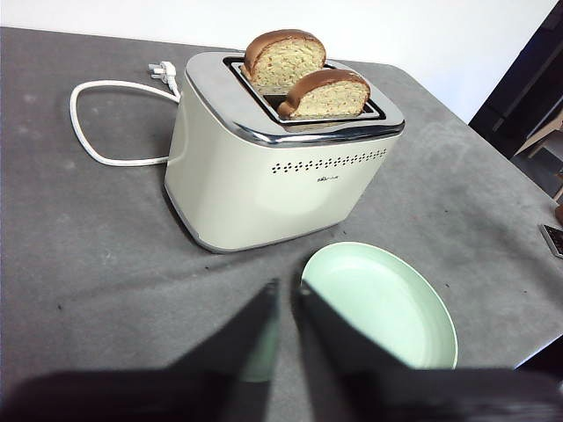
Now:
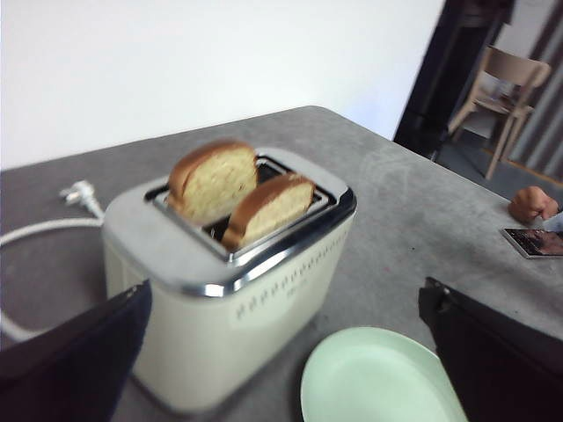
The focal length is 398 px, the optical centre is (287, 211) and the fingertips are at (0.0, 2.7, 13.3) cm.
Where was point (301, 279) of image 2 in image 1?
[333, 171]
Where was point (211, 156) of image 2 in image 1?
[287, 39]
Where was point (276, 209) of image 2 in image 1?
[329, 98]
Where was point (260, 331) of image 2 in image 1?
[286, 202]
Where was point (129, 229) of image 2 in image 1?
[206, 75]
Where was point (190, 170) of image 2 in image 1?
[266, 45]
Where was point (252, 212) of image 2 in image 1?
[308, 89]
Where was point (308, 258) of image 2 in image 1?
[345, 153]
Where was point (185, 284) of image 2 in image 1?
[238, 124]
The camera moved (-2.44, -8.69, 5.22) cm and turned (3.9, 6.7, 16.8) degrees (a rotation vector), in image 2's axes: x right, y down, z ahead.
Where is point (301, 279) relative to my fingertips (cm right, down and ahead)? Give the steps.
In image 1: (333, 171)
Lens distortion: small
With the camera's turn undone = (333, 171) rotated by (-3.9, -6.7, -16.8) degrees = (277, 193)
Disparity in y = 193 - 279 = -86 px
Pixels from centre = 193 - 211 = -18 px
Depth = (focal length * move down - pixels from centre * move ahead) / disparity = (398 * (-8.69) - (-18) * 5.22) / (-86) = (-3458.62 - (-93.96)) / (-86) = -3364.66 / (-86) = 39.1 cm
Right of the camera = (x - centre x) * depth / focal length = (301 - 287) * 39.1 / 398 = 1.4 cm
Down from the camera = (y - centre y) * depth / focal length = (279 - 211) * 39.1 / 398 = 6.7 cm
Offset = (right, down, depth) - fingertips = (1.4, 6.7, 39.1) - (0.0, 2.7, 13.3) = (1.4, 4.0, 25.8) cm
Between the fingers? no
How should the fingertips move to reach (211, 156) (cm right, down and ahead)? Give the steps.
In image 1: (287, 39)
Lens distortion: small
With the camera's turn undone = (287, 39) rotated by (-3.9, -6.7, -16.8) degrees = (196, 82)
Disparity in y = 82 - 156 = -74 px
Pixels from centre = 82 - 211 = -129 px
Depth = (focal length * move down - pixels from centre * move ahead) / disparity = (398 * (-8.69) - (-129) * 5.22) / (-74) = (-3458.62 - (-673.38)) / (-74) = -2785.24 / (-74) = 37.6 cm
Right of the camera = (x - centre x) * depth / focal length = (211 - 287) * 37.6 / 398 = -7.2 cm
Down from the camera = (y - centre y) * depth / focal length = (156 - 211) * 37.6 / 398 = -5.2 cm
Offset = (right, down, depth) - fingertips = (-7.2, -5.2, 37.6) - (0.0, 2.7, 13.3) = (-7.2, -7.9, 24.3) cm
Between the fingers? no
